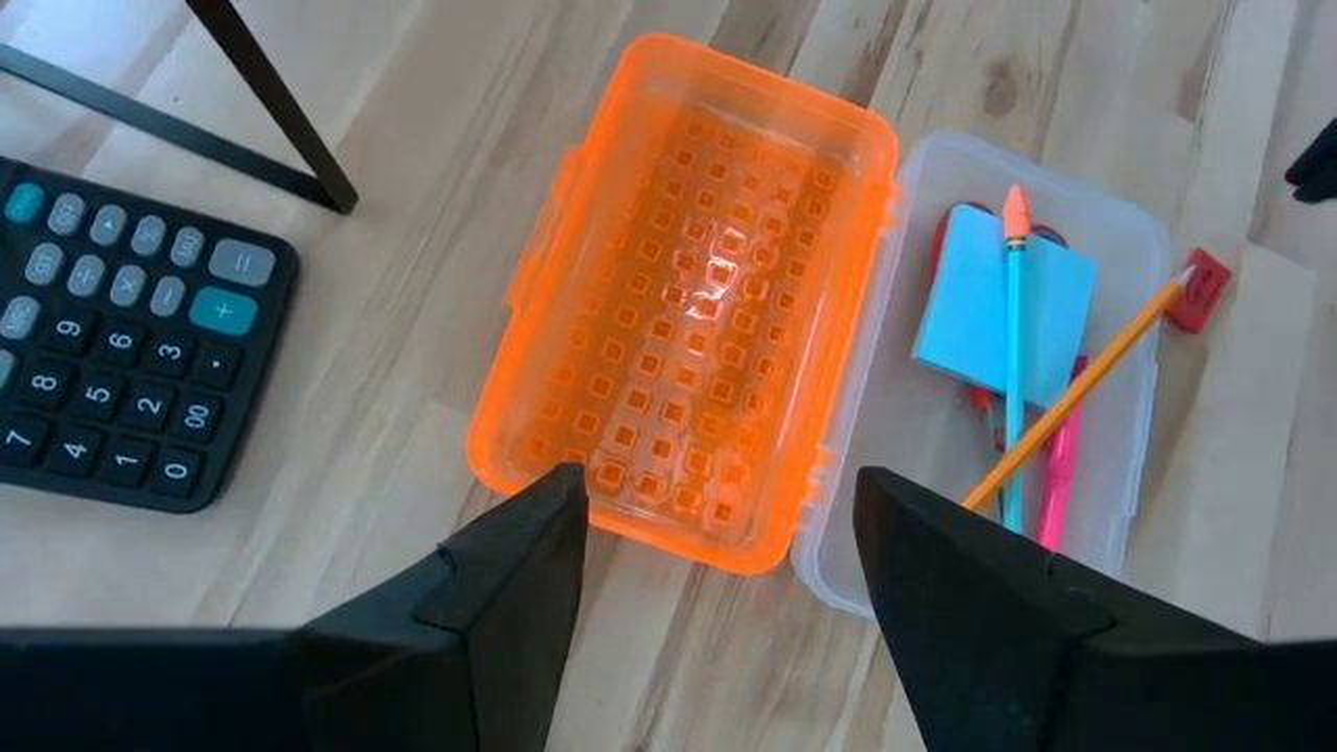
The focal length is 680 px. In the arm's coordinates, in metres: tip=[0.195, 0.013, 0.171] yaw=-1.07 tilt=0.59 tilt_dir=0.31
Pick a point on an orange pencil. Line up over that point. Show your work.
Orange pencil: at (1087, 387)
Spot straight below the gripper: (645, 524)
Error right in the image ≈ 0.193 m
Error up in the image ≈ 0.059 m
Image right, in the arm's axes = (cos(yaw), sin(yaw)) = (cos(-1.07), sin(-1.07)) = (0.480, -0.877)
Image up, in the arm's axes = (-sin(yaw), cos(yaw)) = (0.877, 0.480)
Move = error right · image right + error up · image up = 0.193 · (0.480, -0.877) + 0.059 · (0.877, 0.480) = (0.144, -0.141) m
Goal = tip + move = (0.195, 0.013) + (0.144, -0.141) = (0.339, -0.128) m
Length of the move = √(0.144² + (-0.141)²) = 0.202 m
Lined up before moving (within 0.02 m)? 0.202 ≥ 0.02, so no
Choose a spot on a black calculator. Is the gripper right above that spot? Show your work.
Black calculator: at (115, 337)
Spot straight below the gripper: (645, 524)
Error right in the image ≈ -0.210 m
Error up in the image ≈ 0.070 m
Image right, in the arm's axes = (cos(yaw), sin(yaw)) = (cos(-1.07), sin(-1.07)) = (0.480, -0.877)
Image up, in the arm's axes = (-sin(yaw), cos(yaw)) = (0.877, 0.480)
Move = error right · image right + error up · image up = -0.210 · (0.480, -0.877) + 0.070 · (0.877, 0.480) = (-0.039, 0.218) m
Goal = tip + move = (0.195, 0.013) + (-0.039, 0.218) = (0.156, 0.231) m
Length of the move = √((-0.039)² + 0.218²) = 0.221 m
Lined up (within 0.02 m)? 0.221 ≥ 0.02, so no
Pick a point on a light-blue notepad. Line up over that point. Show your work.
Light-blue notepad: at (995, 312)
Spot straight below the gripper: (645, 524)
Error right in the image ≈ 0.157 m
Error up in the image ≈ 0.095 m
Image right, in the arm's axes = (cos(yaw), sin(yaw)) = (cos(-1.07), sin(-1.07)) = (0.480, -0.877)
Image up, in the arm's axes = (-sin(yaw), cos(yaw)) = (0.877, 0.480)
Move = error right · image right + error up · image up = 0.157 · (0.480, -0.877) + 0.095 · (0.877, 0.480) = (0.159, -0.092) m
Goal = tip + move = (0.195, 0.013) + (0.159, -0.092) = (0.354, -0.079) m
Length of the move = √(0.159² + (-0.092)²) = 0.184 m
Lined up before moving (within 0.02 m)? 0.184 ≥ 0.02, so no
